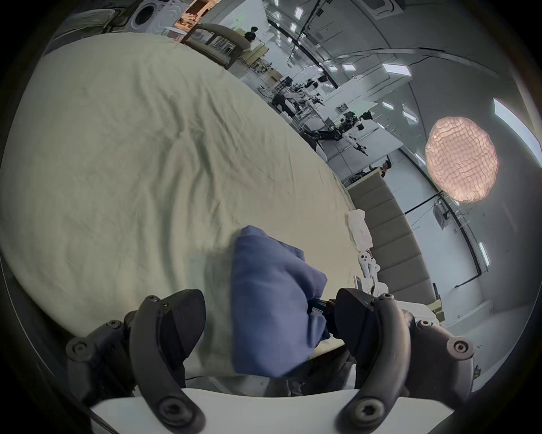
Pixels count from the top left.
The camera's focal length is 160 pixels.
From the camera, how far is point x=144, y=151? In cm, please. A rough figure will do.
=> 16cm
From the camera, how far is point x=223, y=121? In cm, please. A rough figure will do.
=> 34cm
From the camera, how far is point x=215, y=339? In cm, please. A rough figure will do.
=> 13cm
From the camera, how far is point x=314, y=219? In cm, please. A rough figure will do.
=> 47cm
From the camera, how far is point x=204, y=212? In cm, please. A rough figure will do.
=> 20cm
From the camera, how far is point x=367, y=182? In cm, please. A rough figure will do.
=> 123cm
